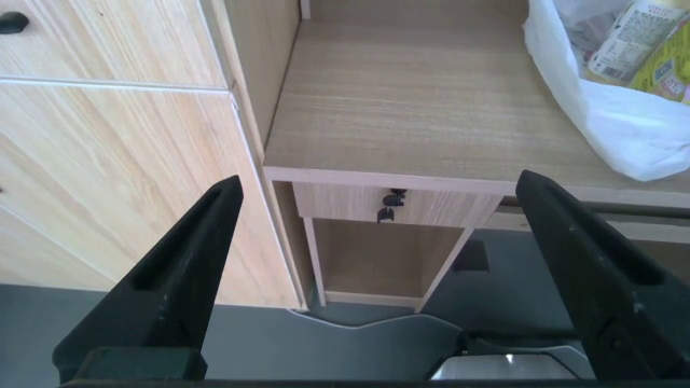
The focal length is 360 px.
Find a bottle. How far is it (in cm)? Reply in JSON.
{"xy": [645, 23], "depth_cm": 42.9}
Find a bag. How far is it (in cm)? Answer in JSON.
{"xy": [633, 124], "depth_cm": 38.4}
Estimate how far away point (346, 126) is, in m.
0.461
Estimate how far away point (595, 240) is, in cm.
9.5
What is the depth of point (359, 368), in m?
0.942
